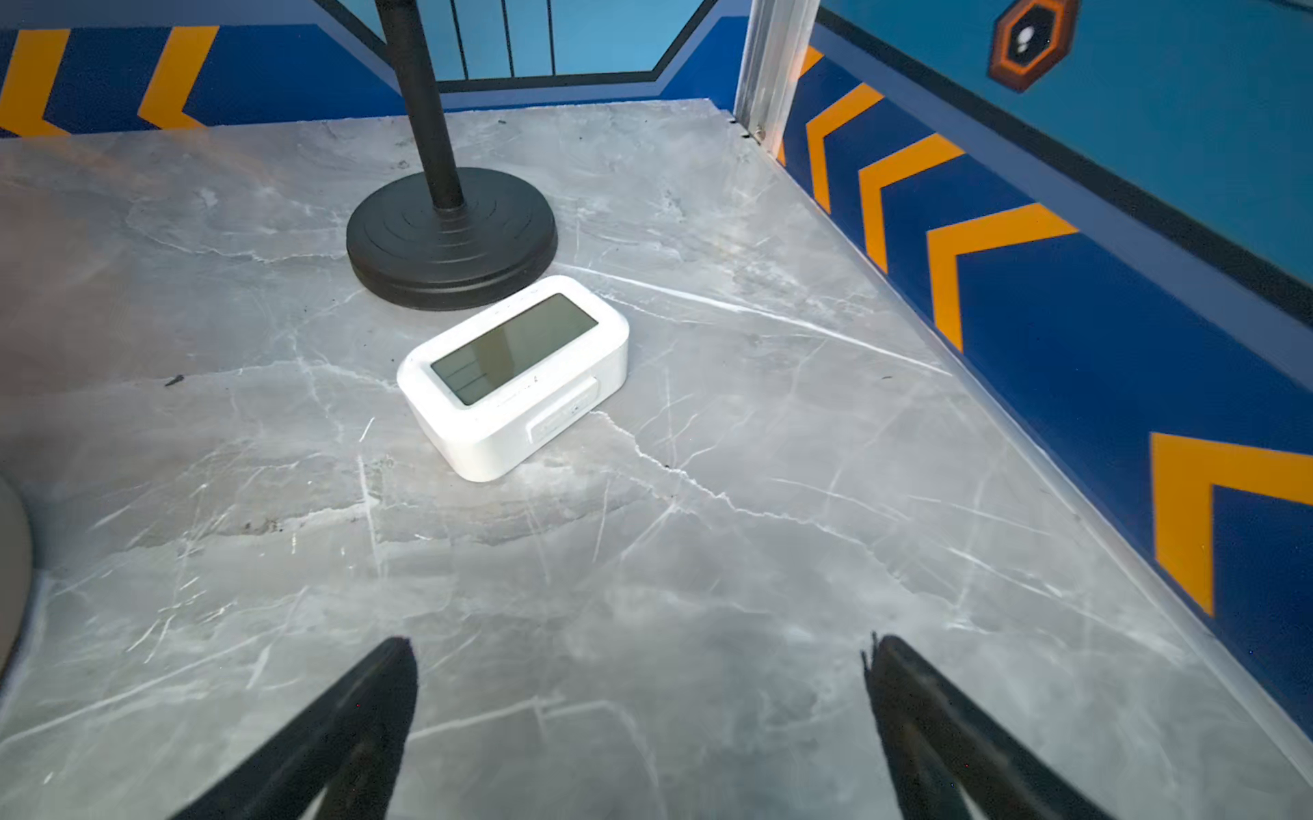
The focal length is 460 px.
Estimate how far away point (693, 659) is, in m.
0.151
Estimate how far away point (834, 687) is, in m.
0.149
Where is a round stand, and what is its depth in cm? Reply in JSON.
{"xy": [453, 234], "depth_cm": 24.9}
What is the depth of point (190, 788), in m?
0.125
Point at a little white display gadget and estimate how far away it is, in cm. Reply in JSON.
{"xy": [499, 383], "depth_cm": 17.5}
